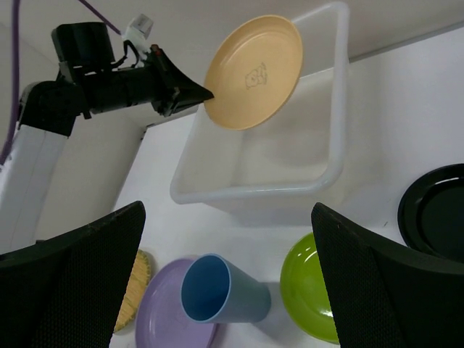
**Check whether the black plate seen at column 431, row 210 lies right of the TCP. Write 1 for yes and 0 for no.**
1

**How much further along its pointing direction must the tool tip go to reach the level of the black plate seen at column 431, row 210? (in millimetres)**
123 millimetres

